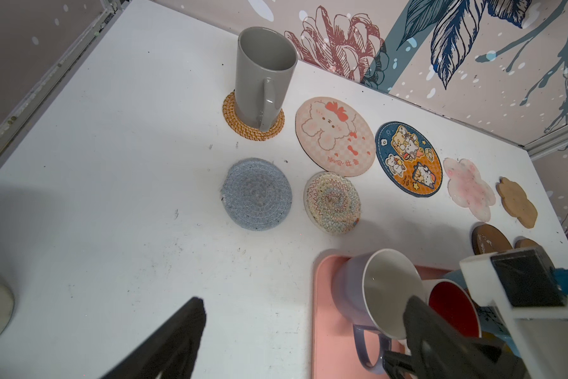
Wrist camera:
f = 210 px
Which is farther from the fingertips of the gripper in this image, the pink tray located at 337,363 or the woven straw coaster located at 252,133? The woven straw coaster.
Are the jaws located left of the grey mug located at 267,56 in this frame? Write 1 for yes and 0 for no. 0
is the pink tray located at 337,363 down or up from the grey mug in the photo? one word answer Down.
